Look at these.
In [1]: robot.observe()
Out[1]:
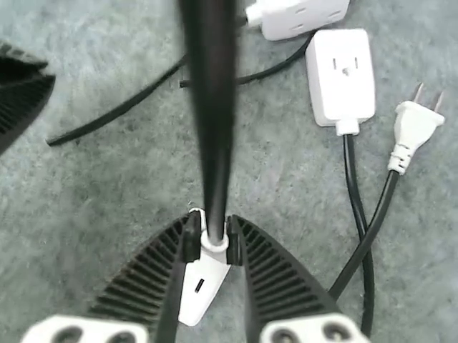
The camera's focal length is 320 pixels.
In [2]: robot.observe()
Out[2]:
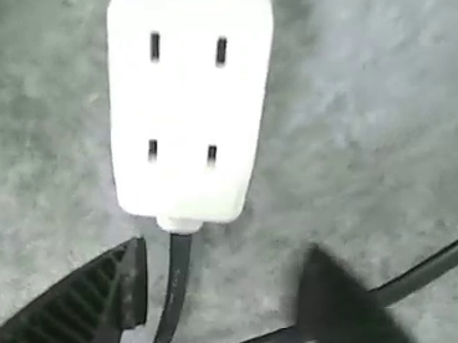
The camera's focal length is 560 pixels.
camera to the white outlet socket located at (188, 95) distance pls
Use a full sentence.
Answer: The white outlet socket located at (188, 95) sits 12.1 cm from the camera.
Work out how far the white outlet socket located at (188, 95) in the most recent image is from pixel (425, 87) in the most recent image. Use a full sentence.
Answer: The segment joining the white outlet socket located at (188, 95) in the most recent image and pixel (425, 87) in the most recent image has a length of 6.7 cm.
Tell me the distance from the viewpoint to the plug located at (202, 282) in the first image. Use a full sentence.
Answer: The scene depth at the plug located at (202, 282) in the first image is 16.2 cm.
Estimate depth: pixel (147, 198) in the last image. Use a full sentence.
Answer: The estimated depth of pixel (147, 198) in the last image from the camera is 13.5 cm.
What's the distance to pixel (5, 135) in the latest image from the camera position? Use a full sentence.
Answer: Looking through the camera, pixel (5, 135) in the latest image is about 14.3 cm away.
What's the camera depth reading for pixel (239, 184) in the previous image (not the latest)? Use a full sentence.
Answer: Looking through the camera, pixel (239, 184) in the previous image (not the latest) is about 19.3 cm away.
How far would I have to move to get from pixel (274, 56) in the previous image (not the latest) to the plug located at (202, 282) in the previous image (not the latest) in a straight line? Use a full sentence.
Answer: A string stretched from pixel (274, 56) in the previous image (not the latest) to the plug located at (202, 282) in the previous image (not the latest) would measure 14.6 cm.
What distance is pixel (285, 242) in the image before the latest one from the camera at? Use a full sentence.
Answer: The scene depth at pixel (285, 242) in the image before the latest one is 18.6 cm.
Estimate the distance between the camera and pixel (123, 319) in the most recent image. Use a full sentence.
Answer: Pixel (123, 319) in the most recent image is at a depth of 11.6 cm.
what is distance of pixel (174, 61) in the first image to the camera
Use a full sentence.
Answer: Looking through the camera, pixel (174, 61) in the first image is about 21.3 cm away.
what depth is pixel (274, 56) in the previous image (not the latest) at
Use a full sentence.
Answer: The picture puts pixel (274, 56) in the previous image (not the latest) at a depth of 21.1 cm.
